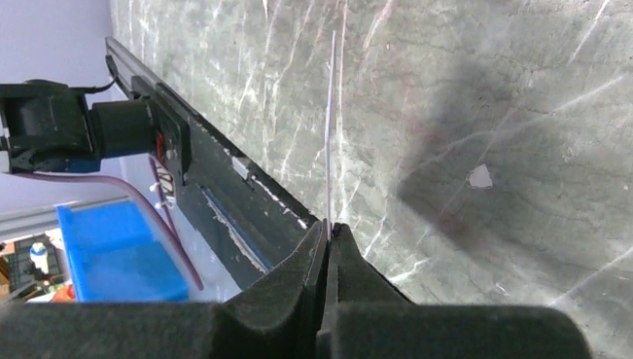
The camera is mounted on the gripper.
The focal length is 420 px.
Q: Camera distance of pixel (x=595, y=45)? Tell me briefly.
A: 0.110 meters, roughly.
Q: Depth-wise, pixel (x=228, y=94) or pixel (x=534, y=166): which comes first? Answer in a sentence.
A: Pixel (x=534, y=166) is the nearer one.
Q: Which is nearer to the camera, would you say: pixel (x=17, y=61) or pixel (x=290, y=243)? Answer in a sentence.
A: The closer one is pixel (x=290, y=243).
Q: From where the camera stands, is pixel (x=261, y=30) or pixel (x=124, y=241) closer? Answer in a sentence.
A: Pixel (x=261, y=30) sits closer.
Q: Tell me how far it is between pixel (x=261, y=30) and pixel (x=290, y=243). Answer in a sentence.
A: I'd say 0.140 meters.
